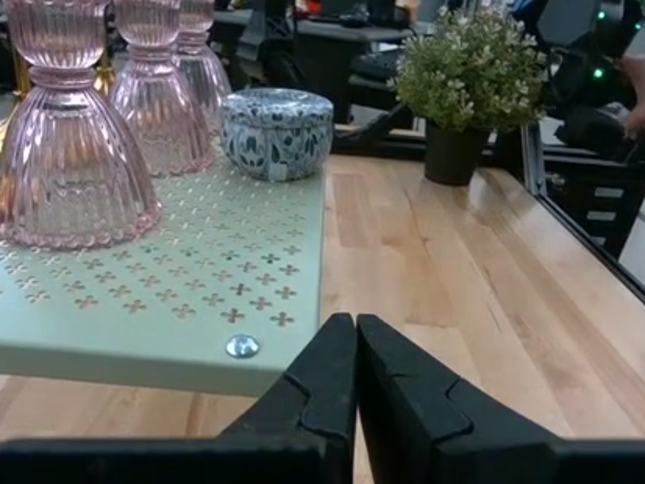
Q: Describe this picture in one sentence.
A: Pink ribbed glass pieces and a speckled lidded pot sit on a pale green perforated surface above a wooden tabletop, with a potted plant further back and a black gripper in front.
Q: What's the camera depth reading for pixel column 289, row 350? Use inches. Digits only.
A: 6.0
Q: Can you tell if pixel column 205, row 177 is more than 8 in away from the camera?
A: yep
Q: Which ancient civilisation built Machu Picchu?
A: The Inca built Machu Picchu.
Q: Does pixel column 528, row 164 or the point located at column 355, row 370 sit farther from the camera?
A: pixel column 528, row 164
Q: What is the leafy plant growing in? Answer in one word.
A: Pot
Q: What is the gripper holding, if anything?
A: Nothing
